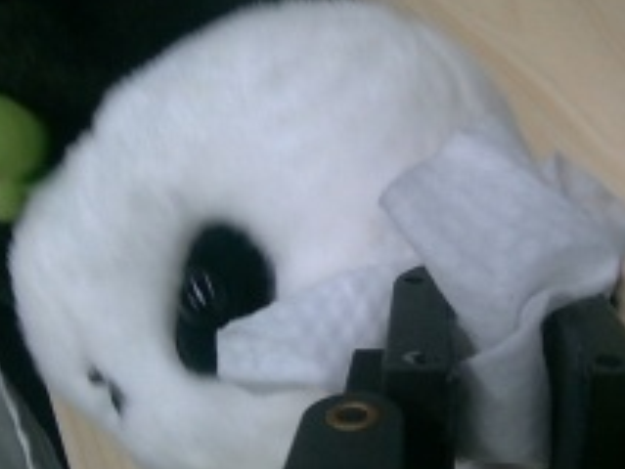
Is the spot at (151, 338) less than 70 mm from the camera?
No
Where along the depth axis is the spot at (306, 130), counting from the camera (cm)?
13.6 cm
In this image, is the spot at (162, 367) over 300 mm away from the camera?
No
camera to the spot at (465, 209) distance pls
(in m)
0.095 m
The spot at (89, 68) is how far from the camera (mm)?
181 mm
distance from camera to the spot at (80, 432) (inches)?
9.6 in
